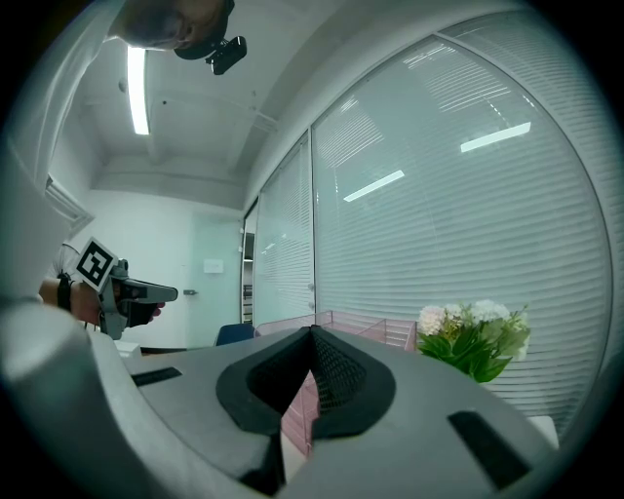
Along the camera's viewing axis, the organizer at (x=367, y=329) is 33.0cm out.
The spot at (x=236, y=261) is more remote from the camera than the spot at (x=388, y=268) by 190.6cm.
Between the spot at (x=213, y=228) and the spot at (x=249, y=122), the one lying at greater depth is the spot at (x=213, y=228).
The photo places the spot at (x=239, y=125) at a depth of 177.4cm.
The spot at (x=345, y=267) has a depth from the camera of 60.6cm.
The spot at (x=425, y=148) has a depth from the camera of 37.0cm.
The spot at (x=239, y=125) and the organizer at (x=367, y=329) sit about 291.2cm from each other.
